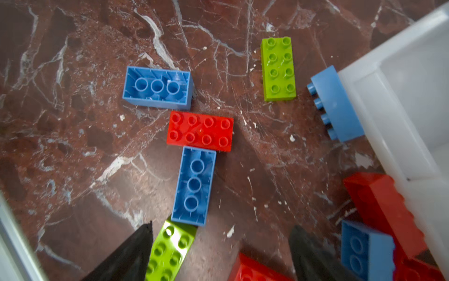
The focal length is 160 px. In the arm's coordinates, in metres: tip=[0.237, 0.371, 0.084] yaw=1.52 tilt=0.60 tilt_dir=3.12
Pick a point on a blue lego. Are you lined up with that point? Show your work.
Blue lego: at (194, 187)
Spot straight below the gripper: (218, 202)
Gap right in the picture ≈ -0.023 m
Gap up in the picture ≈ 0.017 m
Picture right, in the arm's axes = (cos(yaw), sin(yaw)) = (cos(1.52), sin(1.52)) = (0.051, 0.999)
Picture up, in the arm's axes = (-sin(yaw), cos(yaw)) = (-0.999, 0.051)
Move = gap right × picture right + gap up × picture up = -0.023 × (0.051, 0.999) + 0.017 × (-0.999, 0.051) = (-0.018, -0.022) m
New position = tip + move = (0.237, 0.371) + (-0.018, -0.022) = (0.219, 0.349) m
Distance to move = √((-0.018)² + (-0.022)²) = 0.028 m
Lined up (within 0.02 m)? 0.028 ≥ 0.02, so no
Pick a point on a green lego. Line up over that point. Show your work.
Green lego: at (170, 250)
Spot straight below the gripper: (218, 202)
Gap right in the picture ≈ -0.044 m
Gap up in the picture ≈ -0.036 m
Picture right, in the arm's axes = (cos(yaw), sin(yaw)) = (cos(1.52), sin(1.52)) = (0.051, 0.999)
Picture up, in the arm's axes = (-sin(yaw), cos(yaw)) = (-0.999, 0.051)
Move = gap right × picture right + gap up × picture up = -0.044 × (0.051, 0.999) + (-0.036) × (-0.999, 0.051) = (0.034, -0.046) m
New position = tip + move = (0.237, 0.371) + (0.034, -0.046) = (0.271, 0.325) m
Distance to move = √(0.034² + (-0.046)²) = 0.057 m
Lined up before moving (within 0.02 m)? 0.057 ≥ 0.02, so no
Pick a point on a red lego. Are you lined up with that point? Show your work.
Red lego: at (252, 270)
Spot straight below the gripper: (218, 202)
Gap right in the picture ≈ 0.032 m
Gap up in the picture ≈ -0.052 m
Picture right, in the arm's axes = (cos(yaw), sin(yaw)) = (cos(1.52), sin(1.52)) = (0.051, 0.999)
Picture up, in the arm's axes = (-sin(yaw), cos(yaw)) = (-0.999, 0.051)
Move = gap right × picture right + gap up × picture up = 0.032 × (0.051, 0.999) + (-0.052) × (-0.999, 0.051) = (0.054, 0.029) m
New position = tip + move = (0.237, 0.371) + (0.054, 0.029) = (0.291, 0.400) m
Distance to move = √(0.054² + 0.029²) = 0.061 m
Lined up (within 0.02 m)? 0.061 ≥ 0.02, so no
